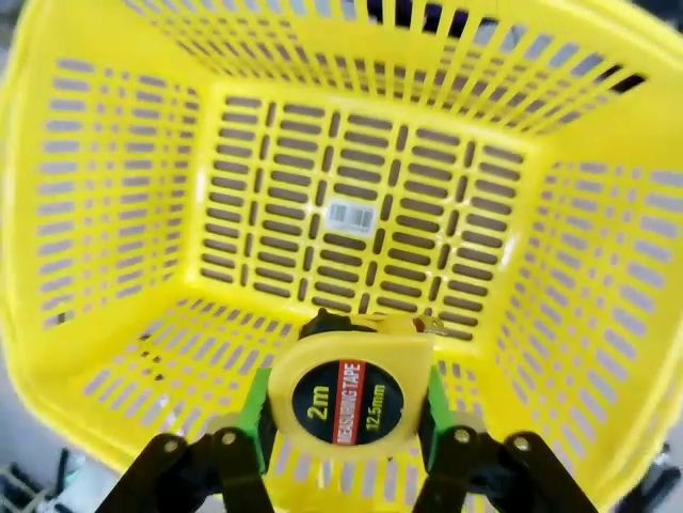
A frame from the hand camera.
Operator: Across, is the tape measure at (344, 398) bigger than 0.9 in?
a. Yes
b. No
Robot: a.
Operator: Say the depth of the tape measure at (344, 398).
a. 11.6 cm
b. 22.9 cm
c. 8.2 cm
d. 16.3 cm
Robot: a.
